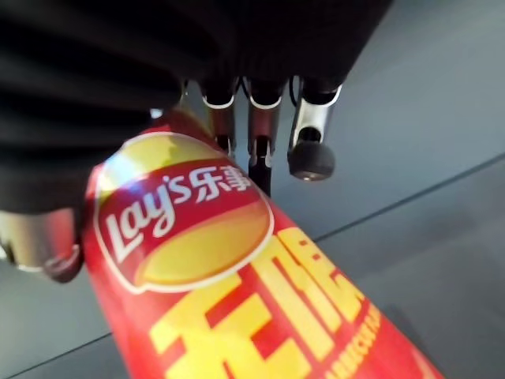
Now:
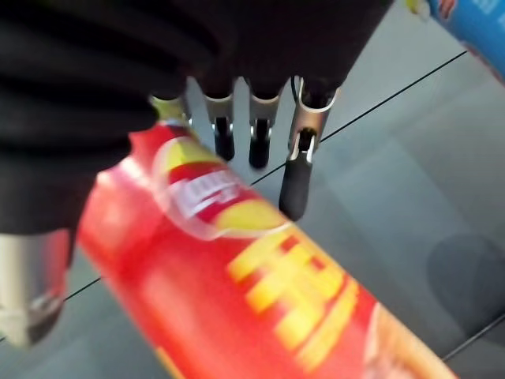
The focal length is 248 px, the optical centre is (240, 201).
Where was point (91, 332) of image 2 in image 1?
hidden
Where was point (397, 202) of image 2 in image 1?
out of view
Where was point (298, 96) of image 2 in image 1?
on the gripper
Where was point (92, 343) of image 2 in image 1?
hidden
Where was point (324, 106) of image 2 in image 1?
on the gripper
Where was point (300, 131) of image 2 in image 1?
on the gripper
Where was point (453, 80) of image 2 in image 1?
out of view
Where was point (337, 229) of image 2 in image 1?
[476, 303]
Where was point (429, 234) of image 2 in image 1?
out of view
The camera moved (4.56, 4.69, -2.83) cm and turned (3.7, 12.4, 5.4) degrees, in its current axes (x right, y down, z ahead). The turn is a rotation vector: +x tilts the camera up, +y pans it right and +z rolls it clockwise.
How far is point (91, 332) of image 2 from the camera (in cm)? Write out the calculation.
In image 1: hidden, so can't triangulate
Estimated depth ≈ 24.7 cm
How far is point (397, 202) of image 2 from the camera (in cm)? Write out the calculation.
In image 1: out of view, so can't triangulate
Estimated depth ≈ 24.0 cm
